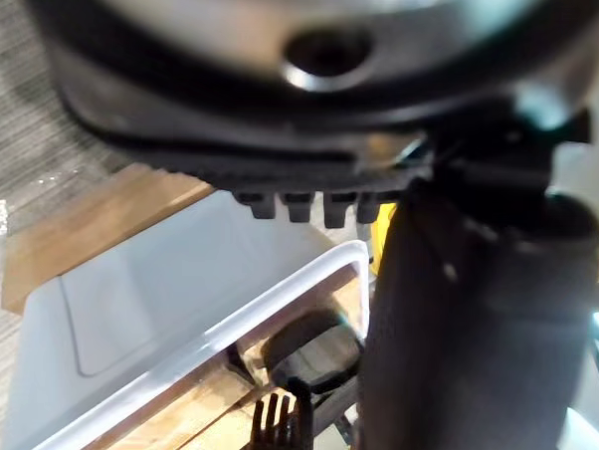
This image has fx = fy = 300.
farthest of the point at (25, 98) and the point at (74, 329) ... The point at (25, 98)
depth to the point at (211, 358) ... 38 cm
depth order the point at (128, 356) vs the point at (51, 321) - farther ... The point at (51, 321)
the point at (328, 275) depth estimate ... 40 cm
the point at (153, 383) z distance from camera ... 35 cm
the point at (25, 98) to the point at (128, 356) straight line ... 52 cm
